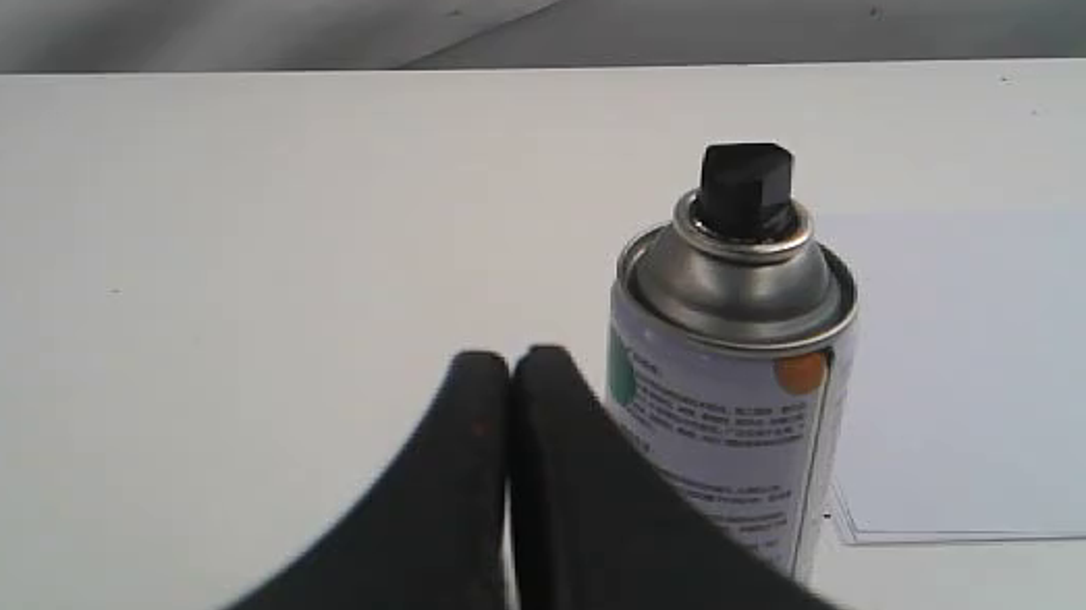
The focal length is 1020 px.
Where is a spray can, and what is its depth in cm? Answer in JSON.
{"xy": [734, 308], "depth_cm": 23.8}
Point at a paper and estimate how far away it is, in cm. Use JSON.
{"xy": [1010, 411], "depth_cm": 41.8}
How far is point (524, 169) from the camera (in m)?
0.59
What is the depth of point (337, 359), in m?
0.45
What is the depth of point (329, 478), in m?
0.39
